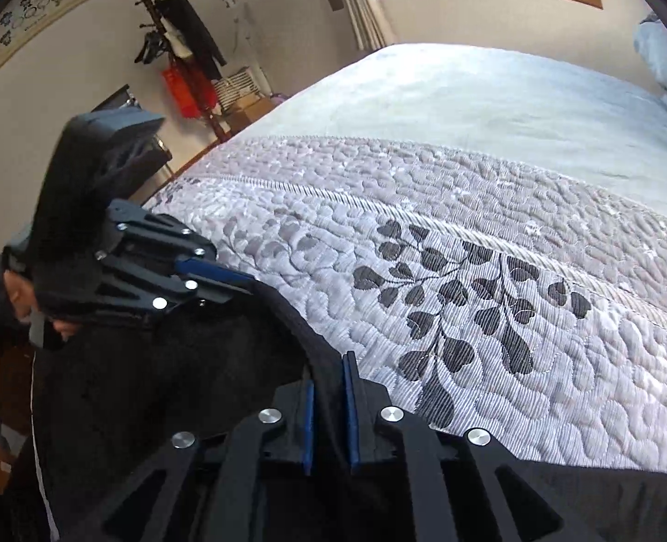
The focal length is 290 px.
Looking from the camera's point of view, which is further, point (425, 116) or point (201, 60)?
point (201, 60)

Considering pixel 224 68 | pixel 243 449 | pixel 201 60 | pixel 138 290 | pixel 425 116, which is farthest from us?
pixel 224 68

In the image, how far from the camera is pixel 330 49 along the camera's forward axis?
162.8cm

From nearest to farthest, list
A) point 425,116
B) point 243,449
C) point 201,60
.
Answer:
1. point 243,449
2. point 425,116
3. point 201,60

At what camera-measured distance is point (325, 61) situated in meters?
1.746

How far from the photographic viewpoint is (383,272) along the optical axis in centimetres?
19.3

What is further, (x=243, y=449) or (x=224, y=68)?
(x=224, y=68)

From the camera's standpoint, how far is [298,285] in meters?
0.207

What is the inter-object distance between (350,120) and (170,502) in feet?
1.647

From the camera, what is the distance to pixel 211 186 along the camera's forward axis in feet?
1.354

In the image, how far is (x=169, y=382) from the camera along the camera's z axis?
0.519ft

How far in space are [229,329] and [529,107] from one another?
1.684ft

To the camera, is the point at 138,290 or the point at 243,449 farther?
the point at 138,290

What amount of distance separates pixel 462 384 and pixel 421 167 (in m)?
0.227

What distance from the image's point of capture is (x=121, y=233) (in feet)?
0.487

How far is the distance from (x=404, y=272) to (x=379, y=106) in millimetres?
397

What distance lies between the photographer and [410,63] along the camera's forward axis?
0.646 meters

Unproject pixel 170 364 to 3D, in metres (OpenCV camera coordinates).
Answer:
(-0.112, 0.063, 0.163)

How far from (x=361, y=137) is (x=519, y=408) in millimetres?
373

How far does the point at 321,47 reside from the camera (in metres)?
1.650

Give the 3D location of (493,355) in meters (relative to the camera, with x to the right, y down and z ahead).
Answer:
(0.085, 0.044, 0.128)

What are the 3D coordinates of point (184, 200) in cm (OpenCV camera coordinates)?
(-25.0, -12.3, 42.1)

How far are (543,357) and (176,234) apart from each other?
247 millimetres
